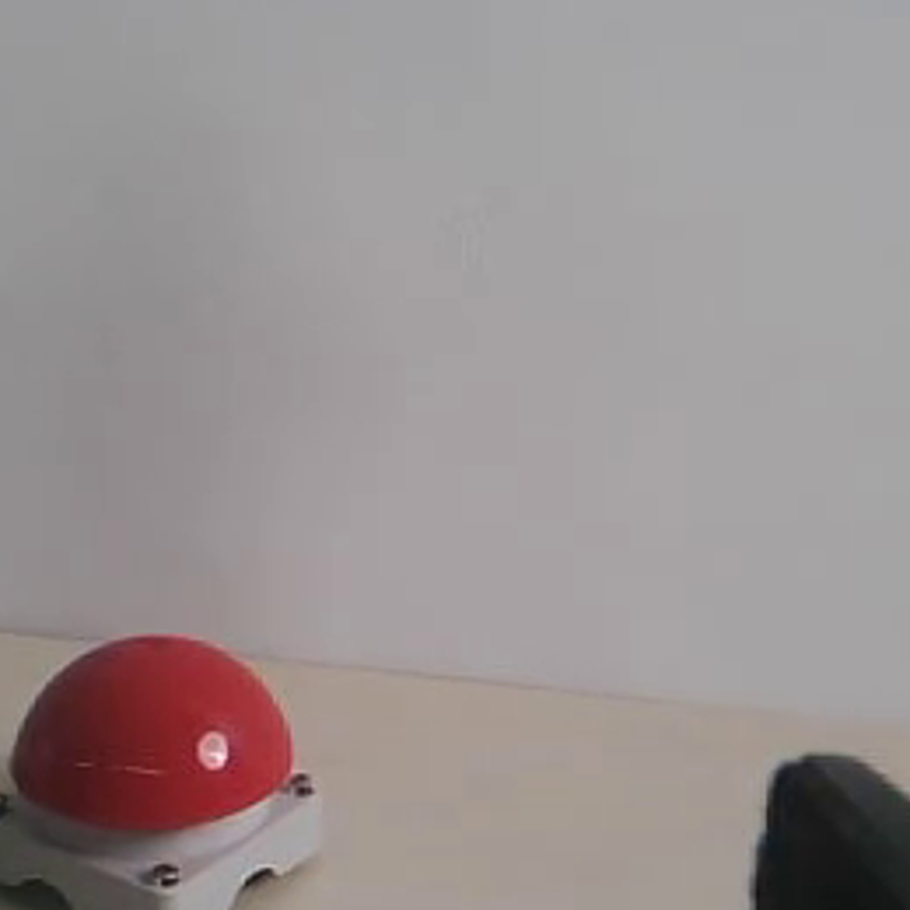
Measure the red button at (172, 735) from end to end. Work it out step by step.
True size ≈ 8.5 cm
Edges: (19, 735), (288, 735)
Size in pixels = 288 − 19 = 269 px
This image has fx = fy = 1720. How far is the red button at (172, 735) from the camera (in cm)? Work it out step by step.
Distance from the camera = focal length × true size ÷ size in pixels = 1720 × 8.5 ÷ 269 = 54.3 cm
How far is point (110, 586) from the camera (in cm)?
73.7
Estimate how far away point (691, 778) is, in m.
0.64
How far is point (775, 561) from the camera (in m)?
0.68
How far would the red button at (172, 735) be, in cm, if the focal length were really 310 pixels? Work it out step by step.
Distance from the camera = focal length × true size ÷ size in pixels = 310 × 8.5 ÷ 269 = 9.8 cm
